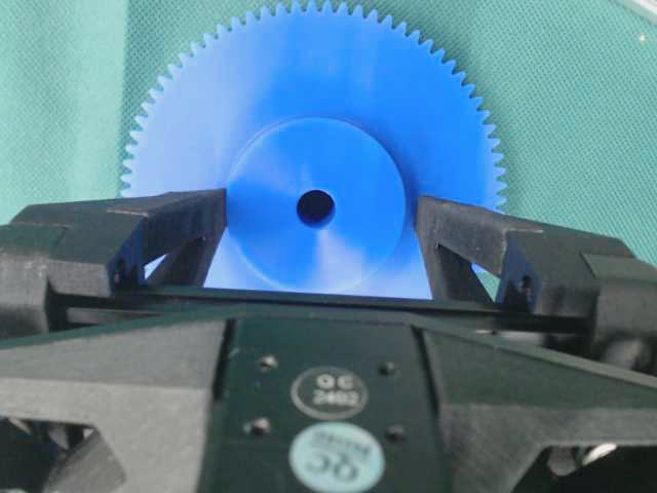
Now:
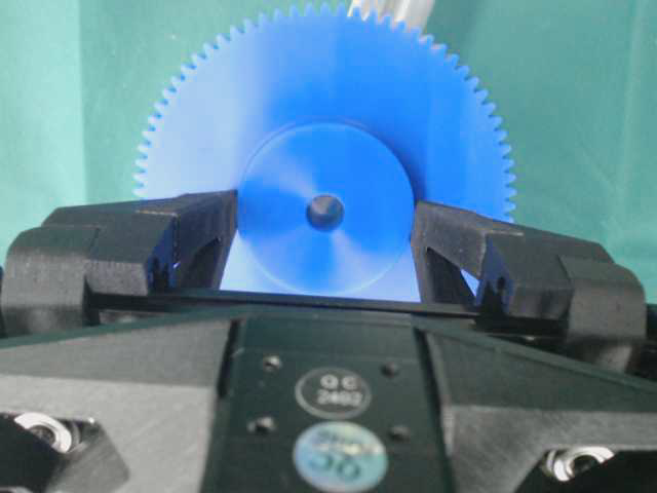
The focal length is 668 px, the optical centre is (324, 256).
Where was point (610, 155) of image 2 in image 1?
out of view
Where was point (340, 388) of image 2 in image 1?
moved
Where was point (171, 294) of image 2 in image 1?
on the gripper
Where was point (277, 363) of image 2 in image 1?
moved
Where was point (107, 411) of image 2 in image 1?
moved
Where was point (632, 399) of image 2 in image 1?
on the gripper
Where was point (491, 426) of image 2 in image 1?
moved
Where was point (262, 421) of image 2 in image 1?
on the gripper
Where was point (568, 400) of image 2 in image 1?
on the gripper
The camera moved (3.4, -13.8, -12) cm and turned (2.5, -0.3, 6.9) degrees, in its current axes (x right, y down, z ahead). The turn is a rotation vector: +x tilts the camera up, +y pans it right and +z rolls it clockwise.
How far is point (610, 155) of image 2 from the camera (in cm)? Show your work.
Match in image 1: out of view, so can't triangulate
Depth by eye ≈ 30.5 cm
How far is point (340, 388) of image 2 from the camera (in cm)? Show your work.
Match in image 1: it moved, so can't triangulate
Depth by eye ≈ 8.4 cm
